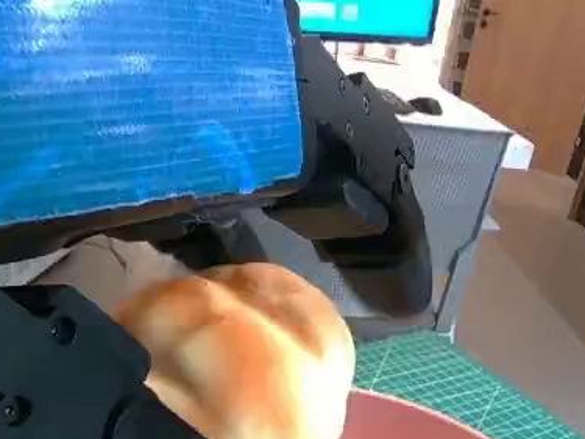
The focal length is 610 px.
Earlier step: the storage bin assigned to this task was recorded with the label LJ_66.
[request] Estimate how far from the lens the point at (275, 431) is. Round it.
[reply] Around 12 cm.
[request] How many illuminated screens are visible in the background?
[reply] There is one illuminated screen visible in the background.
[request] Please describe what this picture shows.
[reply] A wrist or gripper camera views a golden-brown, bread-like object close up between black gripper parts, one bearing a blue ribbed surface, with part of a pink rounded object and furniture in a room beyond.
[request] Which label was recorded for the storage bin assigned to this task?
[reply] The storage bin was recorded with the label LJ_66.
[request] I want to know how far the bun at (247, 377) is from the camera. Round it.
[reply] Around 12 cm.
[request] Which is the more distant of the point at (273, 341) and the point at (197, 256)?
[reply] The point at (197, 256).
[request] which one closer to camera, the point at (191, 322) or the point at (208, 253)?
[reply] The point at (191, 322).
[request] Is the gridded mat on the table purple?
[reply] No, it is green.
